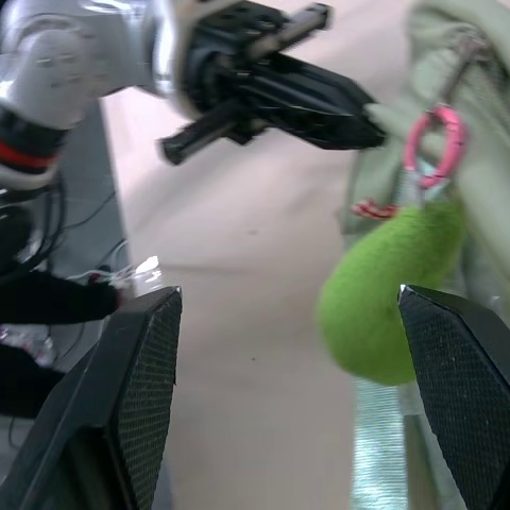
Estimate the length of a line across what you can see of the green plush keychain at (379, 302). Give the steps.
Physical size ≈ 5.2 cm
Edge pixels: (354, 374), (414, 206)
Size in the image = √((414 - 354)² + (374 - 206)²) = 178 px
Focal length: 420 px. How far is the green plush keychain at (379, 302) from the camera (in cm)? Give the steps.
Distance = focal length × physical size / size in the image = 420 × 5.2 / 178 = 12.3 cm
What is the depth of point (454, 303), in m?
0.082
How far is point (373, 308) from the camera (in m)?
0.118
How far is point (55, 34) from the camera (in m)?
0.217
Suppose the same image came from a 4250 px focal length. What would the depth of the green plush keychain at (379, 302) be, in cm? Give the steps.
Distance = focal length × physical size / size in the image = 4250 × 5.2 / 178 = 124.2 cm
